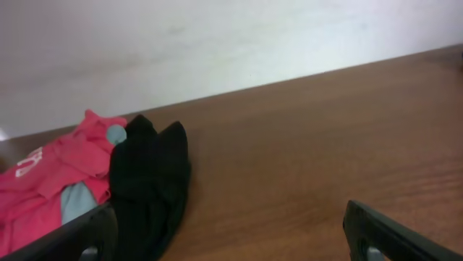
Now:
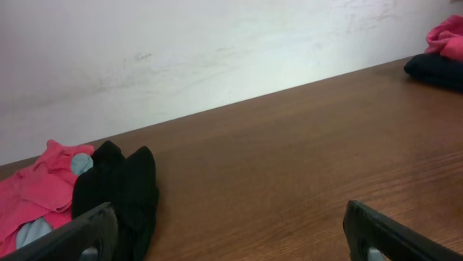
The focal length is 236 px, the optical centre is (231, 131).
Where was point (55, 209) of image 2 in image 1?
[94, 175]
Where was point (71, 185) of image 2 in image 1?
[109, 153]
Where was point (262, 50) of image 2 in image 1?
[301, 28]
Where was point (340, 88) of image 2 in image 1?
[383, 74]
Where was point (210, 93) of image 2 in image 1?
[242, 72]
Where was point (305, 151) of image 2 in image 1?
[344, 138]
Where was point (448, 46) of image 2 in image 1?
out of view
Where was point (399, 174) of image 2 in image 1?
[454, 169]
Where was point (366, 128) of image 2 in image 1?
[414, 118]
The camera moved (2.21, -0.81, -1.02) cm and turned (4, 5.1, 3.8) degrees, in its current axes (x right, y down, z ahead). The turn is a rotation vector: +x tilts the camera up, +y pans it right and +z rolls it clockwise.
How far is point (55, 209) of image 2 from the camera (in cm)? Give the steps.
In image 1: (94, 175)
Lens distortion: small
Without the rotation = (94, 175) rotated by (-4, -5.1, -3.8) degrees = (66, 206)
Shift in x = 66 - 55 = 11 px
Pixels from centre = 66 - 231 = -165 px
Depth = (focal length × move right - pixels from centre × move ahead) / shift = (236 × 2.21 - (-165) × (-1.02)) / 11 = (521.56 - 168.3) / 11 = 353.26 / 11 = 32.1 cm
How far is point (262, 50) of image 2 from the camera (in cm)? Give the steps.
In image 1: (301, 28)
Lens distortion: small
Without the rotation = (301, 28) rotated by (-4, -5.1, -3.8) degrees = (271, 45)
Shift in x = 271 - 262 = 9 px, too small to triangulate
Estimated depth ≈ 60.2 cm
